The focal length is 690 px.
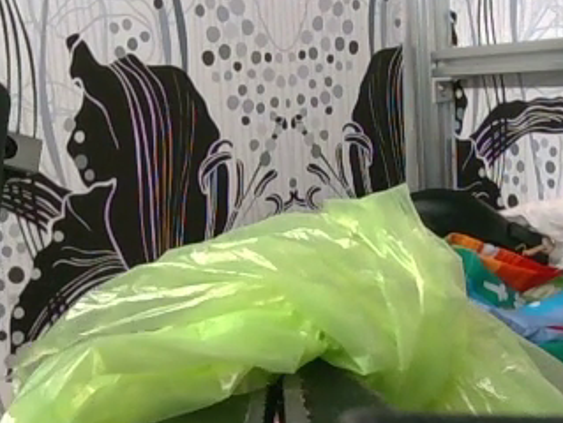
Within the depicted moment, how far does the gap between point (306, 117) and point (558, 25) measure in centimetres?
27.7

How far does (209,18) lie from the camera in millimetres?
706

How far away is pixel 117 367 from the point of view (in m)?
0.090

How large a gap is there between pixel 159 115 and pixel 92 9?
0.119 metres

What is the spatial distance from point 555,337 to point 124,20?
0.490 m

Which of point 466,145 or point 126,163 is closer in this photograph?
point 126,163

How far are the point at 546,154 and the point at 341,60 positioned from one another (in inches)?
9.77

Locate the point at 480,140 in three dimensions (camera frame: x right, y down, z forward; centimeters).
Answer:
(23.1, -8.2, 79.9)

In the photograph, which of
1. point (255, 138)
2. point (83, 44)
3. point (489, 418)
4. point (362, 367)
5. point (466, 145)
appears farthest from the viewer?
point (466, 145)

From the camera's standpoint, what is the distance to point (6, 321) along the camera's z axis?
65.3cm

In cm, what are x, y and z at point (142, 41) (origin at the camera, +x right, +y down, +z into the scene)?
(-13.7, -16.6, 67.5)

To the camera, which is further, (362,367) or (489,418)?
(362,367)

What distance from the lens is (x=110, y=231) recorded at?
692 mm

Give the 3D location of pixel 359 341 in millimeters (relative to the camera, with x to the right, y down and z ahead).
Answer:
(11, 19, 100)

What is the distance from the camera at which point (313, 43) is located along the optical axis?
30.37 inches

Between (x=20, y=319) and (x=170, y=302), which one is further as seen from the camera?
(x=20, y=319)

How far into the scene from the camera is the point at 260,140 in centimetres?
76.0

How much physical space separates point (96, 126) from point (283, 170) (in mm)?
218

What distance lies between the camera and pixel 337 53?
0.790 meters

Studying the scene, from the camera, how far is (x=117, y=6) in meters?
0.658

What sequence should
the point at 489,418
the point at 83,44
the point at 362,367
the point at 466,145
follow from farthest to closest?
the point at 466,145 > the point at 83,44 > the point at 362,367 > the point at 489,418

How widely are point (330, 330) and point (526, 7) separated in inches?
27.39

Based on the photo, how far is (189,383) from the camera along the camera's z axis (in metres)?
0.092
